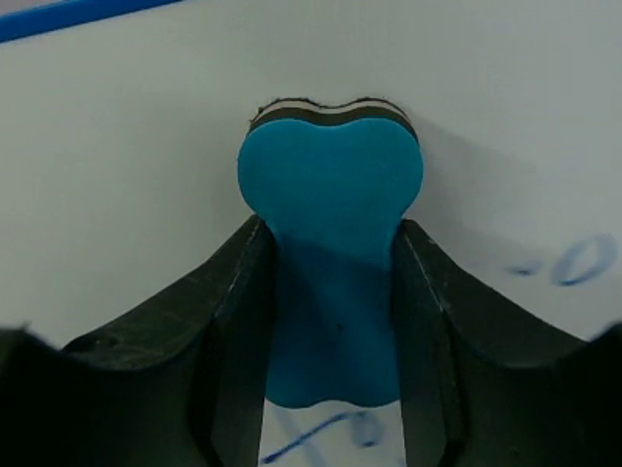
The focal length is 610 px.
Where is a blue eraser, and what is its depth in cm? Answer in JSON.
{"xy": [331, 176], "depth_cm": 12.7}
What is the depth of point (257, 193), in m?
0.13
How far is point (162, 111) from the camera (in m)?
0.14
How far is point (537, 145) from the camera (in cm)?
14.9
